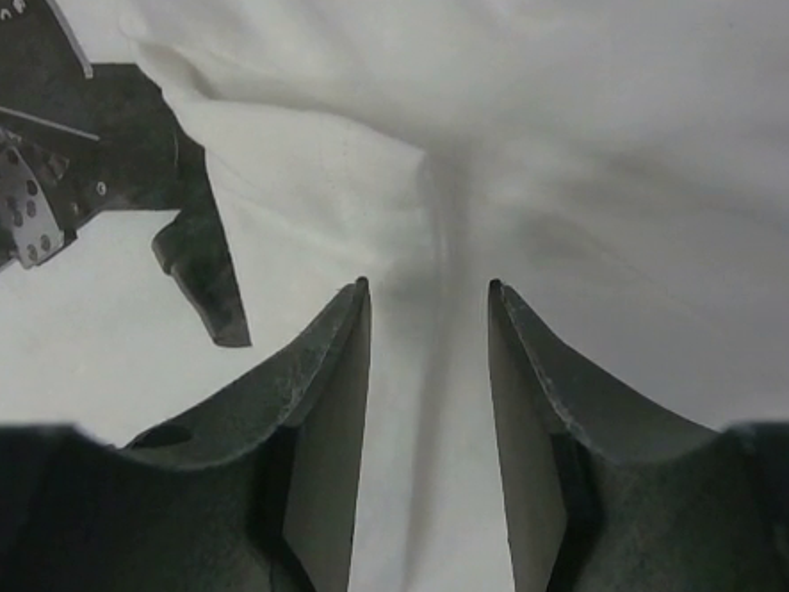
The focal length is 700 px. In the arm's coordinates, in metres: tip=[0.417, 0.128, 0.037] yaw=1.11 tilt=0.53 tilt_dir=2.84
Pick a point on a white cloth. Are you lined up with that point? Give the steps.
White cloth: at (478, 31)
Going straight down, the gripper lands at: (434, 275)
Error right in the picture ≈ 0.009 m
Error up in the picture ≈ 0.057 m
Picture right, in the arm's axes = (cos(yaw), sin(yaw)) = (cos(1.11), sin(1.11)) = (0.445, 0.896)
Picture up, in the arm's axes = (-sin(yaw), cos(yaw)) = (-0.896, 0.445)
Move = error right × picture right + error up × picture up = 0.009 × (0.445, 0.896) + 0.057 × (-0.896, 0.445) = (-0.047, 0.033) m
Target = tip + move = (0.417, 0.128) + (-0.047, 0.033) = (0.370, 0.161) m
Distance to move = √((-0.047)² + 0.033²) = 0.057 m
Lined up (within 0.02 m)? 0.057 ≥ 0.02, so no
